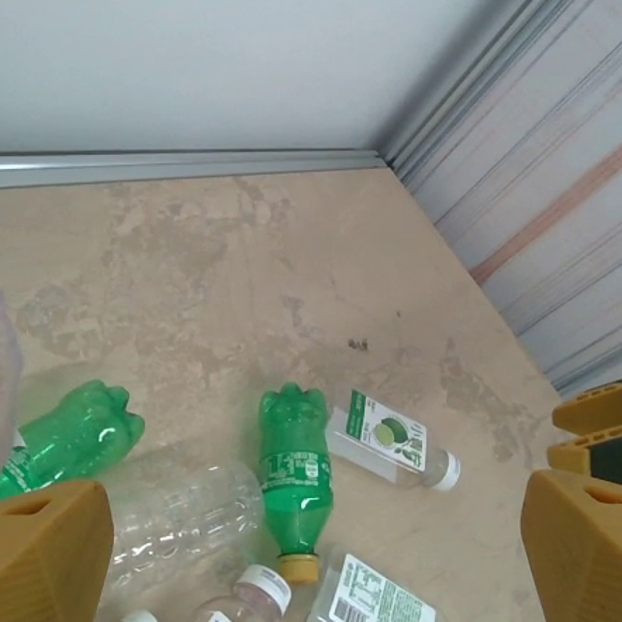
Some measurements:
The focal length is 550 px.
**Question:** Do you have the green bottle in sight? Return a boolean.
**Answer:** True

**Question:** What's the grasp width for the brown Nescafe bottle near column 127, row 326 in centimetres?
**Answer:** No brown Nescafe bottle in view, so I can't say.

